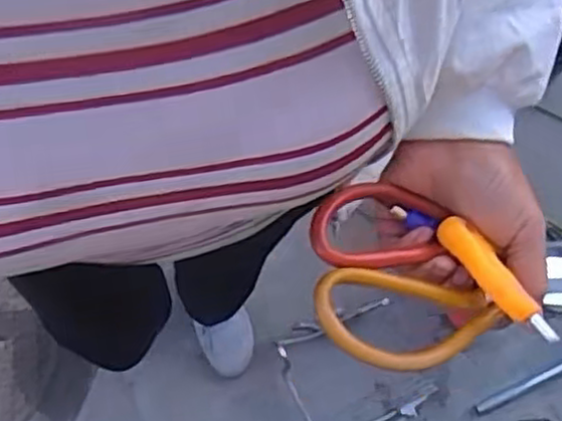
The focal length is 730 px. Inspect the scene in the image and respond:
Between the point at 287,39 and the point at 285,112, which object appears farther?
the point at 285,112

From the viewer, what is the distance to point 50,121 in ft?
0.799

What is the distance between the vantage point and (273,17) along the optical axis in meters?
0.230

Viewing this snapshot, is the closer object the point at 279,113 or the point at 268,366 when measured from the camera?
the point at 279,113

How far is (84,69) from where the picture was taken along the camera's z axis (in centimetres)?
23.6

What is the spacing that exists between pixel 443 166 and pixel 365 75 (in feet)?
0.520

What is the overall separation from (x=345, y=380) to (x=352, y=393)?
0.029m

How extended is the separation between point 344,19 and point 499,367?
4.307 feet

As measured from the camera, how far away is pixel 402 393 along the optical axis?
134.7 centimetres

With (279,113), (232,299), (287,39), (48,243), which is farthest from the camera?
(232,299)

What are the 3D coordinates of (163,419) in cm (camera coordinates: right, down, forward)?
(-21.9, 39.0, 134.7)

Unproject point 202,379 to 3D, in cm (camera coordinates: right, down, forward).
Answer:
(-15.0, 32.2, 138.0)

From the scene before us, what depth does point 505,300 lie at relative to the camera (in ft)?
1.252

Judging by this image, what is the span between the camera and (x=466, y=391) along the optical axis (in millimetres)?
1360

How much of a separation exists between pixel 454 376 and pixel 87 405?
0.691 metres

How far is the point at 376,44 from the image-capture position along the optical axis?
252 mm

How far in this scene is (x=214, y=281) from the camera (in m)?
1.274

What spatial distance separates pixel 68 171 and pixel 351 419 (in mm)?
1173

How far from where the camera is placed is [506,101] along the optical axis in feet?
1.304

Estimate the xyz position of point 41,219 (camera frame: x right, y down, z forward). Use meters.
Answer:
(-0.091, 0.003, 0.274)

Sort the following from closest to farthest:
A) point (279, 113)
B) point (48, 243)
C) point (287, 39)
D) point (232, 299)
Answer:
point (287, 39) < point (279, 113) < point (48, 243) < point (232, 299)

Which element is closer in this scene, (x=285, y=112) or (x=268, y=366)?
(x=285, y=112)

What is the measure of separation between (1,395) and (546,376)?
99.6 cm
